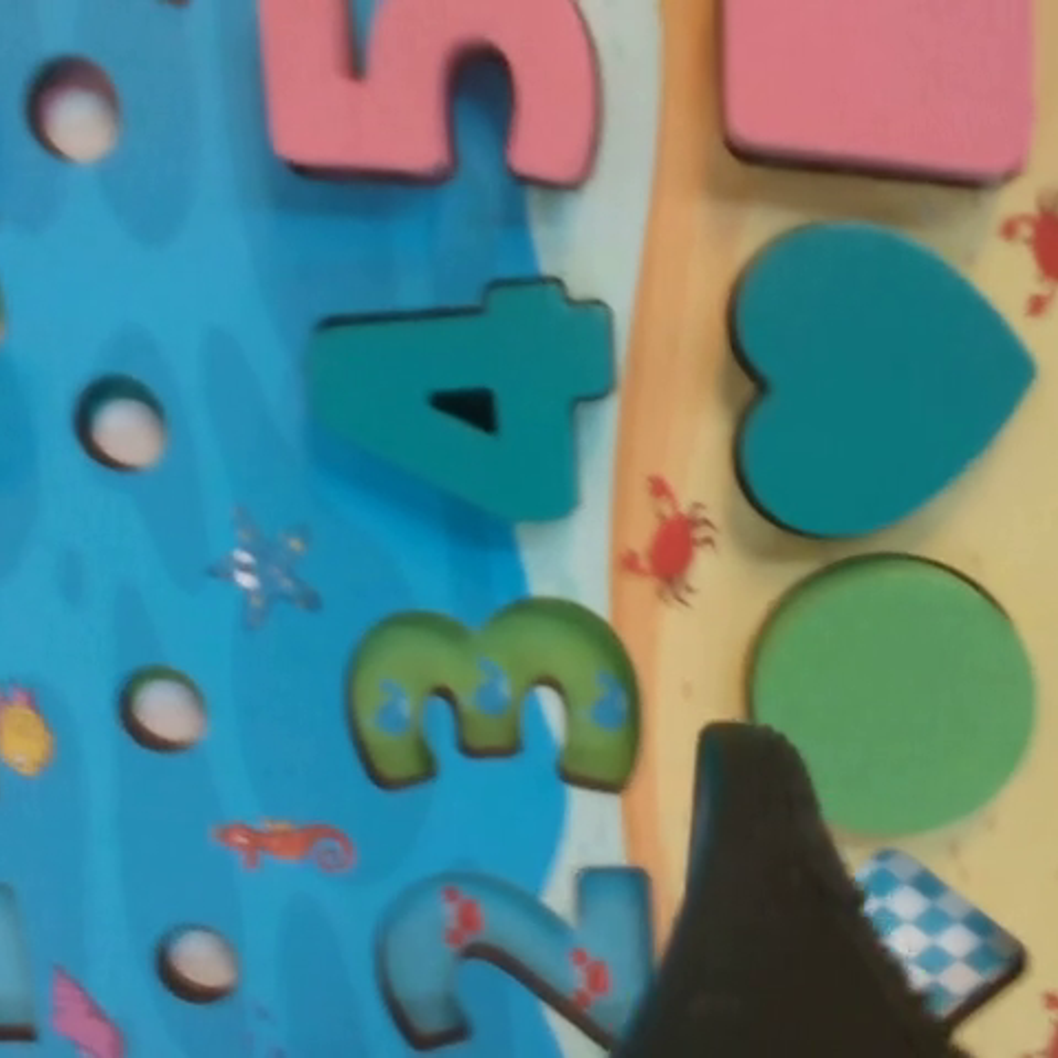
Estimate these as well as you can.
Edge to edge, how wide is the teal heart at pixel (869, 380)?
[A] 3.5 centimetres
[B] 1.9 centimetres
[A]
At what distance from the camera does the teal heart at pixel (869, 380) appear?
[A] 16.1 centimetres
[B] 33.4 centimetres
[A]
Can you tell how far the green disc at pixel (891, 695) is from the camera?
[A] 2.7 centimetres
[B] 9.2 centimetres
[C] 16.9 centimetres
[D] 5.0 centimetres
[C]
